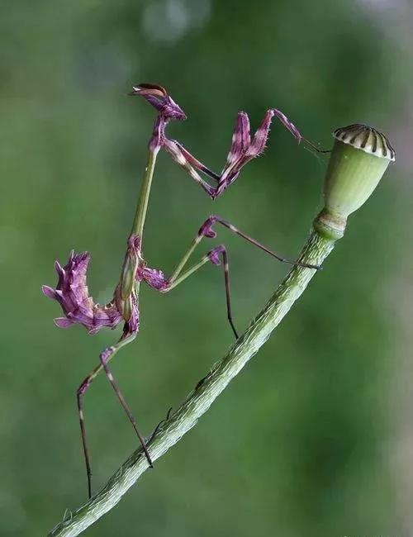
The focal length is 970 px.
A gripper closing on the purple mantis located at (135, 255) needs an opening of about 4 cm.
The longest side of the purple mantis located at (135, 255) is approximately 7 cm.
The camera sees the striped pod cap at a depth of 13 cm.
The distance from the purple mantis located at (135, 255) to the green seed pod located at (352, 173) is 4 cm.
